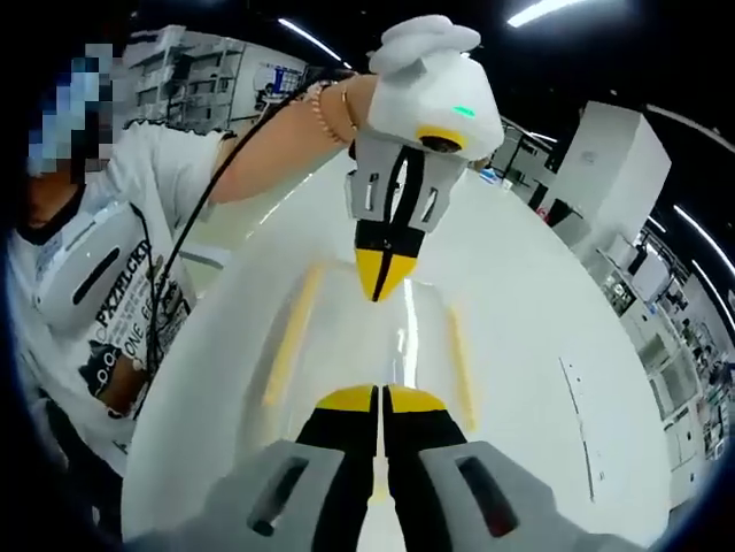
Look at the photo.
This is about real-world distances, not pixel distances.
Between the point at [417, 202] and the point at [397, 266], the distance is five centimetres.
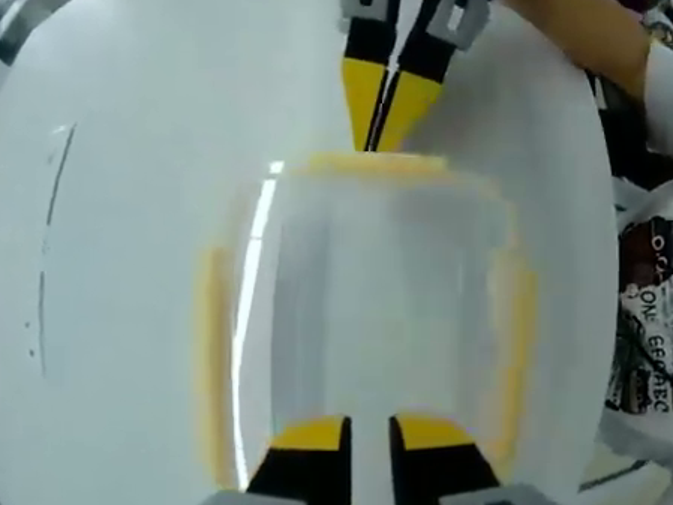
Between the point at [538, 400] and the point at [137, 107], the distance is forty-two centimetres.
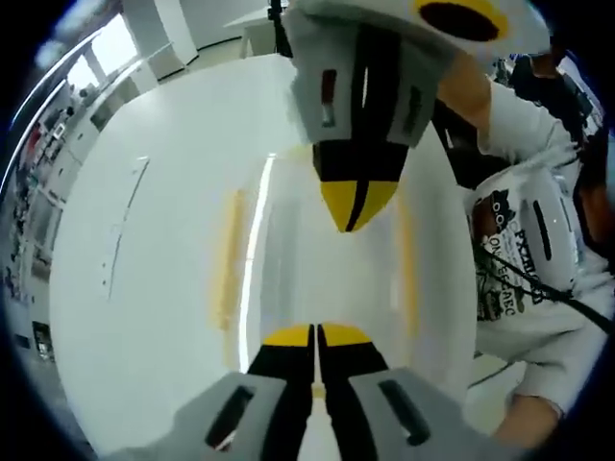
Between the point at [448, 133] and the point at [427, 192], the distance is seventy-one centimetres.
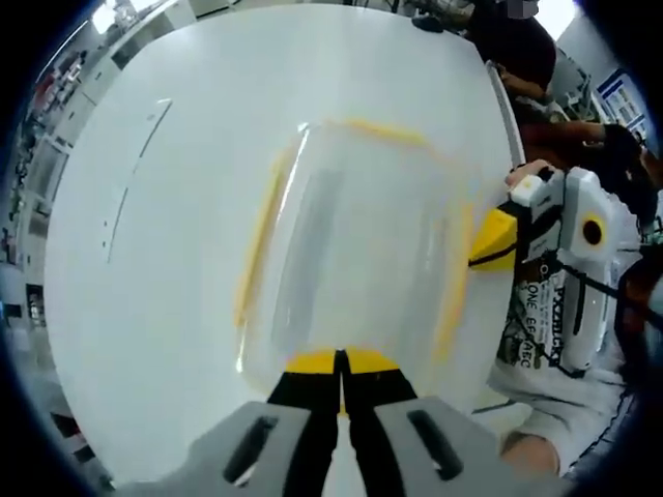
Between the point at [343, 259] and the point at [356, 77], the distance is twenty-five centimetres.
